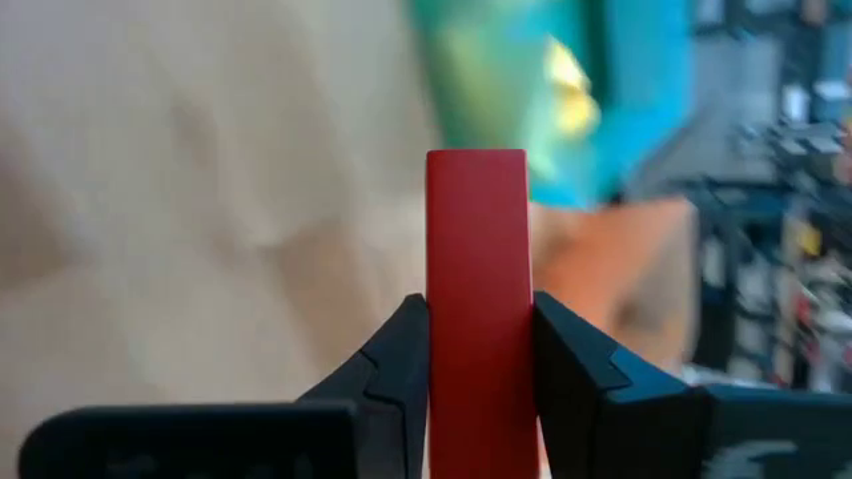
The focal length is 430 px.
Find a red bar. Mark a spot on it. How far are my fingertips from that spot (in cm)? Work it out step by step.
Where the fingertips would meet: pixel (476, 315), depth ~ 10.9 cm
Red bar: pixel (483, 446), depth ~ 8.8 cm
Forward = object depth - fingertip depth = 8.8 - 10.9 = -2.1 cm
Right of the fingertips ~ 0.0 cm
Down from the fingertips ~ 2.3 cm
Total distance = sqrt(forward**2 + right**2 + down**2) = sqrt((-2.1)**2 + 0.0**2 + 2.3**2) = 3.1 cm
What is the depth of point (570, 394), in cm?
7.0
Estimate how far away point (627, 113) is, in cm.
30.9
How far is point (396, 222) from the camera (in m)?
0.197
